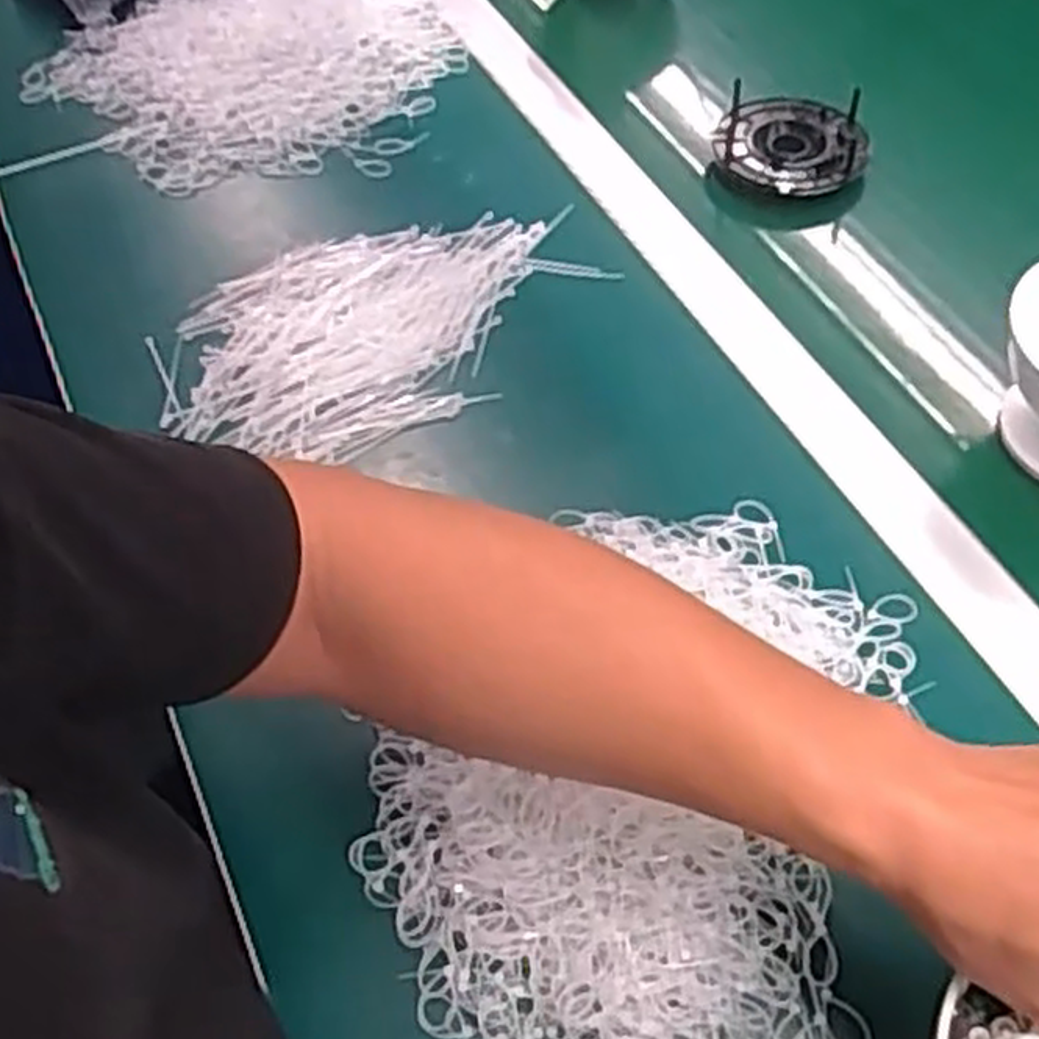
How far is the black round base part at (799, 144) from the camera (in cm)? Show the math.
Endpoints: (711, 144), (870, 144)
Actual span ≈ 10.5 cm
Span in the image = 870 − 711 = 159 px
Focal length ≈ 1150 px
Distance = focal length × actual span / span in the image = 1150 × 10.5 / 159 = 75.9 cm
